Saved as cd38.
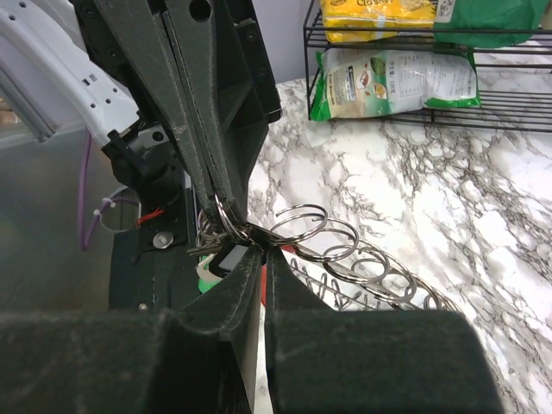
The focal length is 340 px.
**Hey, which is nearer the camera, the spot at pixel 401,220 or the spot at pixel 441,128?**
The spot at pixel 401,220.

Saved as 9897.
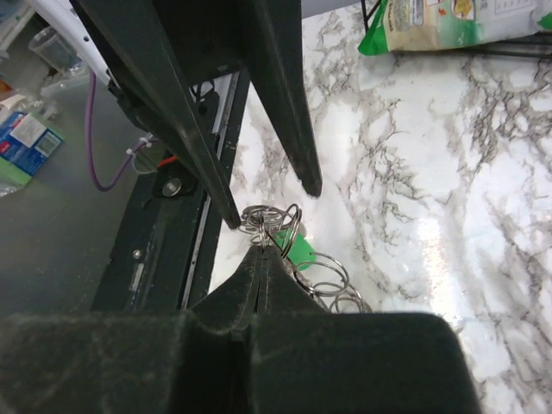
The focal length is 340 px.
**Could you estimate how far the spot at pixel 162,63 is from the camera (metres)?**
Roughly 0.104 metres.

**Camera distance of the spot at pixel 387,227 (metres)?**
Roughly 0.340 metres.

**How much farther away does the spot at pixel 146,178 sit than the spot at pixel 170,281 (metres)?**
Roughly 0.109 metres.

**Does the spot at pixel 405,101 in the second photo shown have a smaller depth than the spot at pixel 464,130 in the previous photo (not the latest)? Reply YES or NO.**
YES.

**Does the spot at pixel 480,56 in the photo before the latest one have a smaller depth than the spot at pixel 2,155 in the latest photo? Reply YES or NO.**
NO.

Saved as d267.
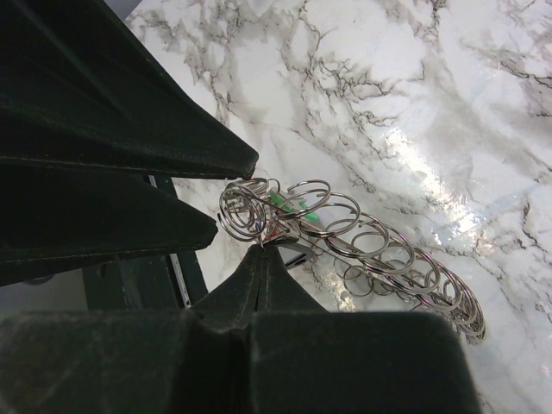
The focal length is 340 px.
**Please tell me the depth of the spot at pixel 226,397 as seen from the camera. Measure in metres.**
Roughly 0.050 metres.

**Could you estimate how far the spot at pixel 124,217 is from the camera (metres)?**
Roughly 0.114 metres.

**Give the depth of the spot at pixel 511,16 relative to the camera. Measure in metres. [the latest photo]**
Roughly 0.238 metres.

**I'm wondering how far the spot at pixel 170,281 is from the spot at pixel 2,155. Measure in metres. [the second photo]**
Roughly 0.433 metres.

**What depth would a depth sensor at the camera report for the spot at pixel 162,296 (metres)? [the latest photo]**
Roughly 0.336 metres.

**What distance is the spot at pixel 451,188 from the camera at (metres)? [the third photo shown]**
Roughly 0.231 metres.

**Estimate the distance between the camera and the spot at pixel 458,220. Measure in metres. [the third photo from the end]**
Roughly 0.462 metres.

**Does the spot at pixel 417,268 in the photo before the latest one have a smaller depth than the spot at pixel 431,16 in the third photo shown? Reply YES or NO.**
NO.

